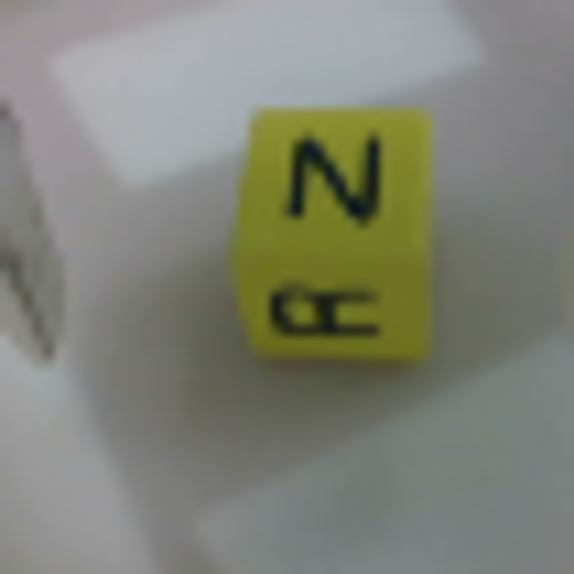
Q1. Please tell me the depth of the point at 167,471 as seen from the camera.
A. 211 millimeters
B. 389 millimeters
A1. A.

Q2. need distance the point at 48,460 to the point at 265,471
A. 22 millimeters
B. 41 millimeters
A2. B.

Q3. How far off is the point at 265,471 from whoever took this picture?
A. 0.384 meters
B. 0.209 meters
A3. B.

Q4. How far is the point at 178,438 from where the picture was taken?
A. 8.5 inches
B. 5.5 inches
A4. A.

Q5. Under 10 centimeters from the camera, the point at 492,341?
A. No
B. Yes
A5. A.

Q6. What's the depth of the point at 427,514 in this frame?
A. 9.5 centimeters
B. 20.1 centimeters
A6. B.

